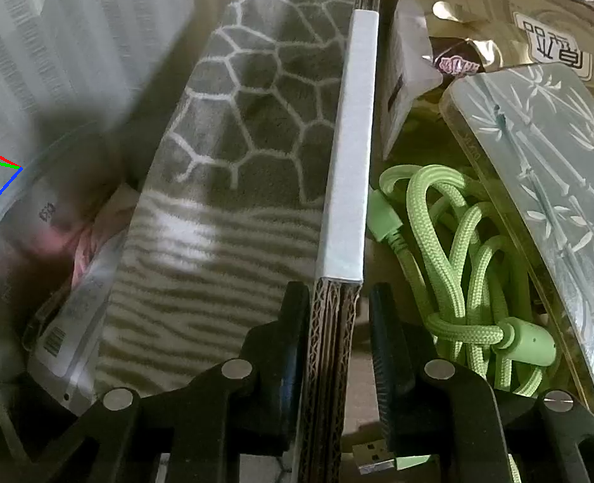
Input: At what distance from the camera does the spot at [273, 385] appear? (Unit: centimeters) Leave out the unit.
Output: 7.7
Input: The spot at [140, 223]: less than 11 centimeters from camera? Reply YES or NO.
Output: NO
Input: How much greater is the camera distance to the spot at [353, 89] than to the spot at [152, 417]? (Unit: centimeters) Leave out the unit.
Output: 3.4
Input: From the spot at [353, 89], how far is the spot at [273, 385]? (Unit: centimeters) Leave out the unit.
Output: 7.9
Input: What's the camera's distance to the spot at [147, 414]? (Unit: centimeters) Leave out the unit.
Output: 6.9
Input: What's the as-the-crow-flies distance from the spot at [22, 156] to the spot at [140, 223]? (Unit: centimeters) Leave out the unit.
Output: 25.6
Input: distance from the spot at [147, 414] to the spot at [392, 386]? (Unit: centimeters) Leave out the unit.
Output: 5.1
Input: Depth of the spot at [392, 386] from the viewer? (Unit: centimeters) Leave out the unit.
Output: 7.7
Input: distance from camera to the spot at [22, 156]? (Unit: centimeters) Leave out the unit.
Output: 30.1
